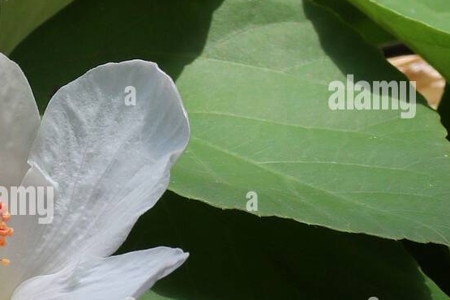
Operator: wondering how long the white petal at (x=98, y=166) is
Answer in millimeters.
Robot: 60 millimetres, roughly.
Operator: Guess how far the white petal at (x=98, y=166) is from the lens. Answer in millimeters.
Robot: 339 millimetres, roughly.
